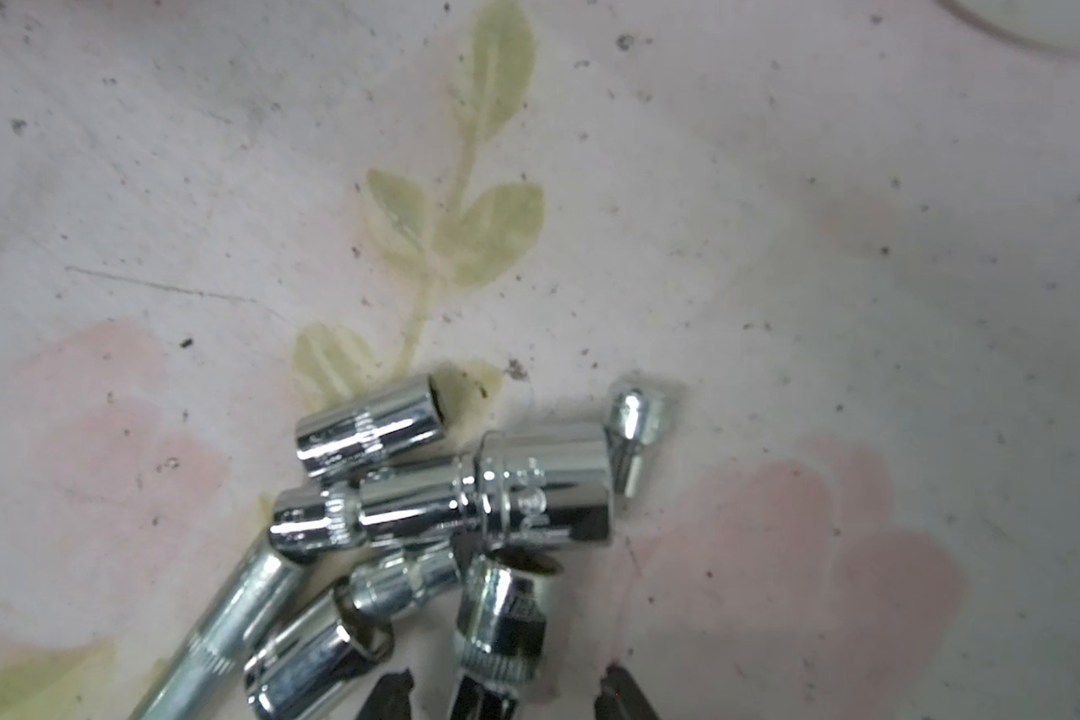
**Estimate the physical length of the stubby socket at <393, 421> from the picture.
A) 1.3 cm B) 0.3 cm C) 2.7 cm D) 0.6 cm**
C)

